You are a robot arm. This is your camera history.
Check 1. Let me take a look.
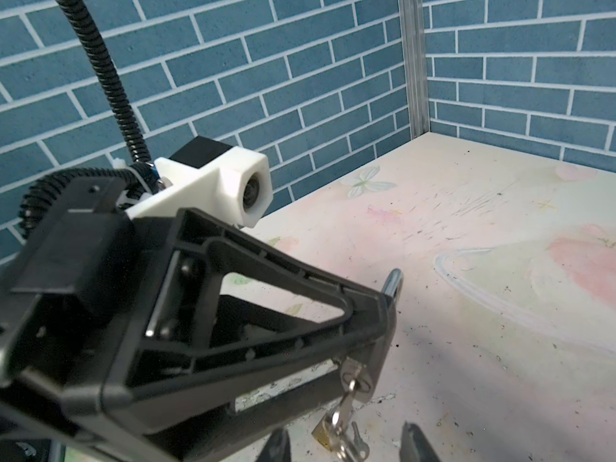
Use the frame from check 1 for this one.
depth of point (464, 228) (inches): 16.5
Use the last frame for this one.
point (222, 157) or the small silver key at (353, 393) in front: small silver key at (353, 393)
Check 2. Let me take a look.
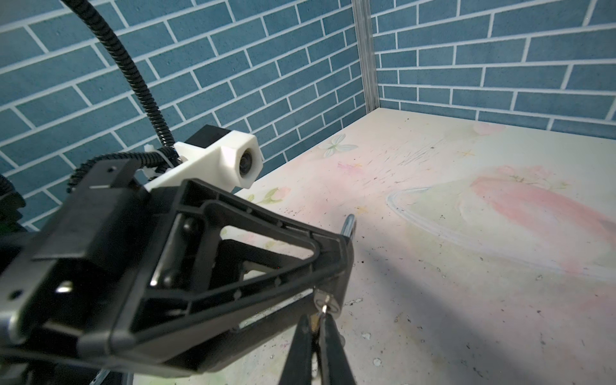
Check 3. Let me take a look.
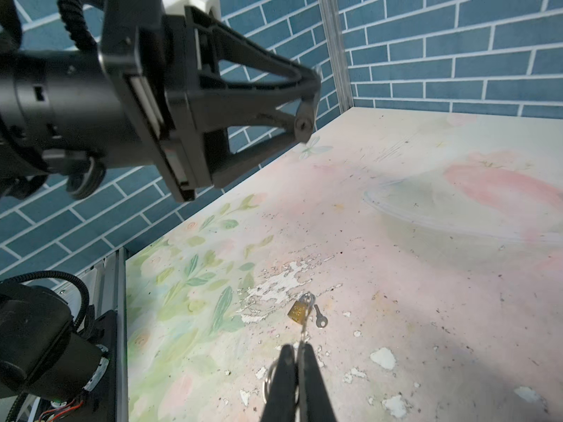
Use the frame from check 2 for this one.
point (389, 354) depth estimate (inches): 8.3
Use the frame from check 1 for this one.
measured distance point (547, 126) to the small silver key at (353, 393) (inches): 23.0
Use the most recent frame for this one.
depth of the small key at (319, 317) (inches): 10.6
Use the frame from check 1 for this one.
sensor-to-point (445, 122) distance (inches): 27.9
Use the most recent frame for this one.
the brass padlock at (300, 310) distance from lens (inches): 10.8
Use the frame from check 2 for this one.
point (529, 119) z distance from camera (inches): 16.4
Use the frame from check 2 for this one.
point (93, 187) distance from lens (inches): 3.2
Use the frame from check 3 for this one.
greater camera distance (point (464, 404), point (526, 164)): point (526, 164)
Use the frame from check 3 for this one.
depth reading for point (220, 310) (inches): 13.1
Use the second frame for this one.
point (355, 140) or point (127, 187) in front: point (127, 187)
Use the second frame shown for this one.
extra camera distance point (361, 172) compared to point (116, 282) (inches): 14.7
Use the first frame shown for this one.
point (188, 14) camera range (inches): 20.4
